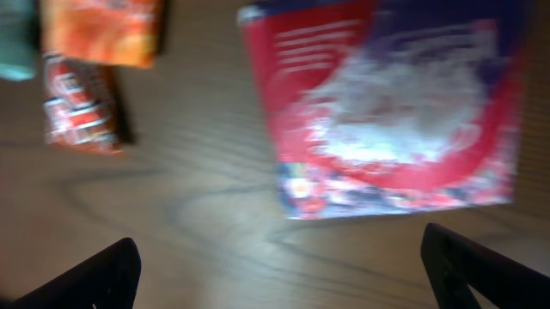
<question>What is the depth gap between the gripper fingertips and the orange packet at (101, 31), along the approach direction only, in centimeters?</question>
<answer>9.8 cm</answer>
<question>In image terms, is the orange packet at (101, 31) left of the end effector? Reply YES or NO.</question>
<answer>YES</answer>
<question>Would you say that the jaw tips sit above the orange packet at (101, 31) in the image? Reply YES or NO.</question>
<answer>NO</answer>
